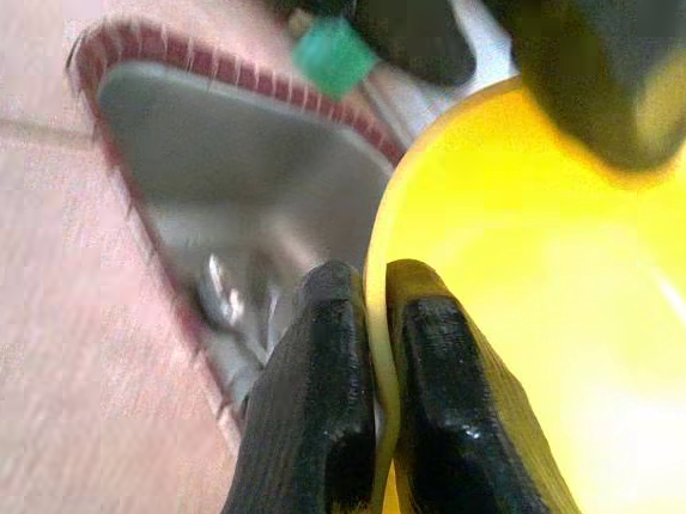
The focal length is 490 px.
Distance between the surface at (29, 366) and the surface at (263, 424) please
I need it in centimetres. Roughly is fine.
That's roughly 9 centimetres.
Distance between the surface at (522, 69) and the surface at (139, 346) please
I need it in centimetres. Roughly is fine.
That's roughly 12 centimetres.
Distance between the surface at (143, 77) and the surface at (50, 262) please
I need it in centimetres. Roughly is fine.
That's roughly 16 centimetres.
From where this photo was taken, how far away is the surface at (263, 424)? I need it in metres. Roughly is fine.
Depth: 0.06 metres.
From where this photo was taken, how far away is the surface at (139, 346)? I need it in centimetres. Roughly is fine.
Maybe 14 centimetres.
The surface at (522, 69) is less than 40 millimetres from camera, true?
no
